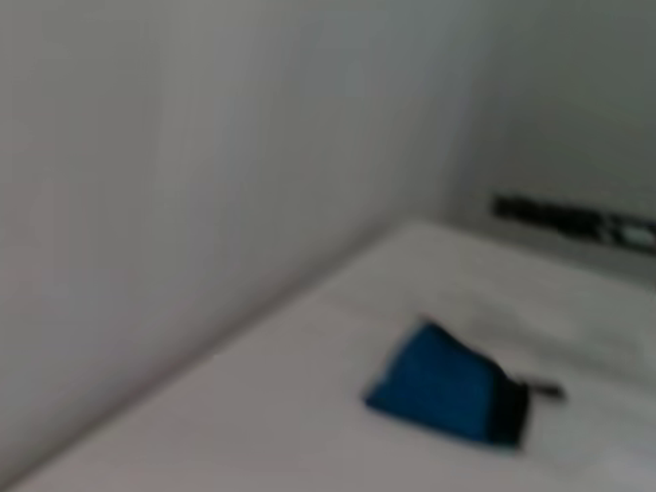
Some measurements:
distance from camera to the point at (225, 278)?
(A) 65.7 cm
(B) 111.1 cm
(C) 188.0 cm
A
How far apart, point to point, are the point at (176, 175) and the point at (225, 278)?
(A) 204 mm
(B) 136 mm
B
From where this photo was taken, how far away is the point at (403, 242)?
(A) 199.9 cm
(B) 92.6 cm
B
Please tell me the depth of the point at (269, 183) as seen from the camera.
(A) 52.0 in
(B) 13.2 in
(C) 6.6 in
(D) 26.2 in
D
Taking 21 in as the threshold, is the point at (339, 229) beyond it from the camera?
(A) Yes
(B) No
A
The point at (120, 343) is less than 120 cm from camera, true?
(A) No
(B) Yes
B
